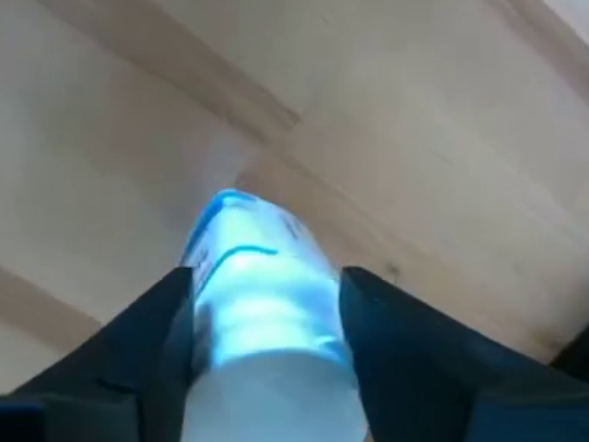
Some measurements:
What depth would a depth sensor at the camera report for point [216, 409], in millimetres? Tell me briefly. About 92 millimetres from the camera.
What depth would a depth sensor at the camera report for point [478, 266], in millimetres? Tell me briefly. About 179 millimetres from the camera.
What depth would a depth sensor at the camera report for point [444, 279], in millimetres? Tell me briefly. About 178 millimetres from the camera.
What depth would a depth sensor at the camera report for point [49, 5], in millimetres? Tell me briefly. About 129 millimetres from the camera.
